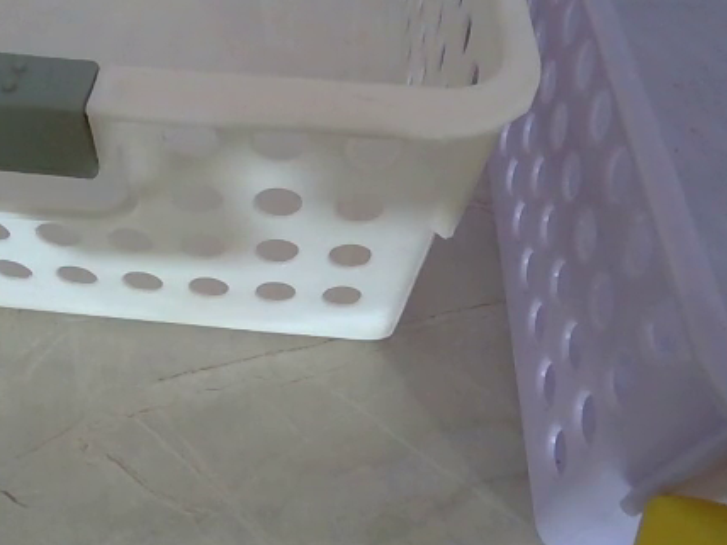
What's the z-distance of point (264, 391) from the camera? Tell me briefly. The picture puts point (264, 391) at a depth of 0.155 m.
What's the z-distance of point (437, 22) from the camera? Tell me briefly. The picture puts point (437, 22) at a depth of 0.166 m.
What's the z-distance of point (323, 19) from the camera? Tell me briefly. The picture puts point (323, 19) at a depth of 0.238 m.
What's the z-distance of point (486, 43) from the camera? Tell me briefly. The picture puts point (486, 43) at a depth of 0.115 m.
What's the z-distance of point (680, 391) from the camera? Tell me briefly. The picture puts point (680, 391) at a depth of 0.088 m.
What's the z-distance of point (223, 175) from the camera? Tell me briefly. The picture puts point (223, 175) at a depth of 0.105 m.
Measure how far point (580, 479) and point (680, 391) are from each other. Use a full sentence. The real-world distance between point (580, 479) and point (680, 391) is approximately 0.039 m.
